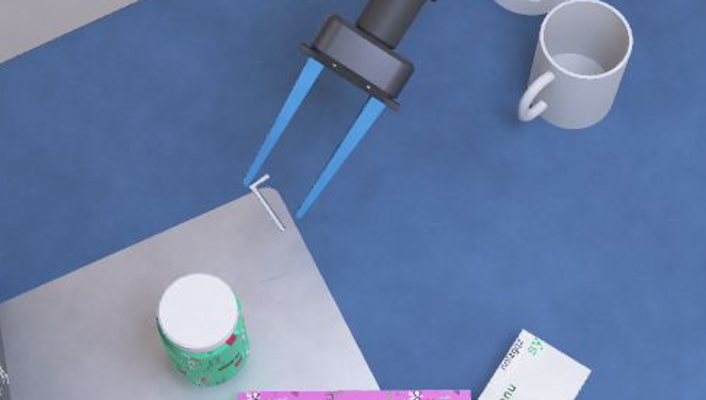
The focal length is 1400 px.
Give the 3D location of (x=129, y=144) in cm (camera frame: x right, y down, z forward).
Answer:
(-21.4, -5.3, 134.0)

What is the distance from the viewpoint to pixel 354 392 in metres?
1.224

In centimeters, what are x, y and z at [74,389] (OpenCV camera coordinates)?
(-24.7, 16.8, 124.1)

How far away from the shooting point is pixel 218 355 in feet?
3.829

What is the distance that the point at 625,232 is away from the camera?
1301 mm

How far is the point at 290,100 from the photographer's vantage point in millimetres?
1196

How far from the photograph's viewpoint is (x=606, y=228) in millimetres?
1303

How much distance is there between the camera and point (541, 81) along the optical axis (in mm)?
1267

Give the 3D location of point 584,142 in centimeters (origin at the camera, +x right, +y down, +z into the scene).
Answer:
(22.3, -5.5, 133.9)

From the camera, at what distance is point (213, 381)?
4.020 ft

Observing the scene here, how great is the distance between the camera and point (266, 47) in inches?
54.45

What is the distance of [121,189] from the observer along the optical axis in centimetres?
132.1
